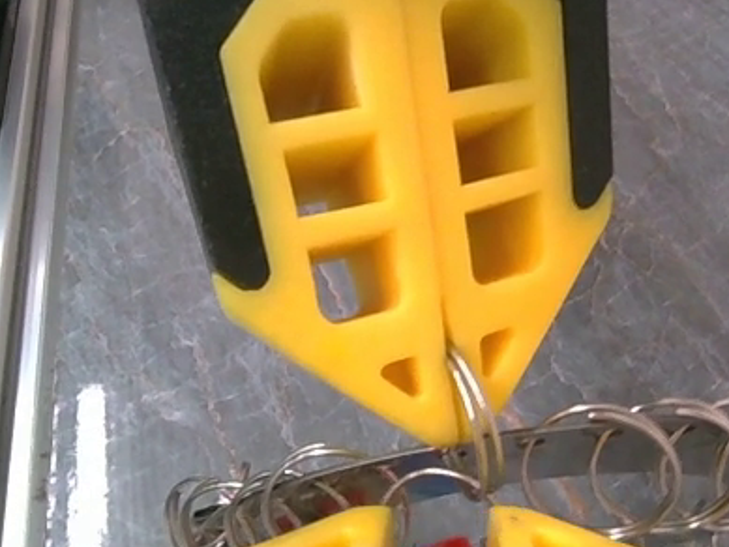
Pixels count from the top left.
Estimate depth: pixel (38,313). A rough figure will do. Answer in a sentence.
Looking through the camera, pixel (38,313) is about 32 centimetres away.
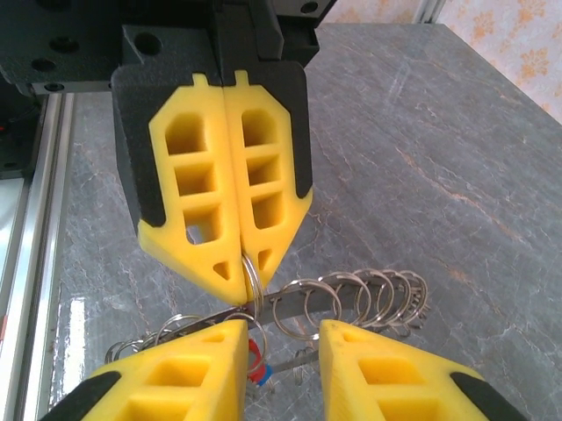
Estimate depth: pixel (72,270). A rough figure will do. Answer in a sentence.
Looking through the camera, pixel (72,270) is about 29 centimetres away.
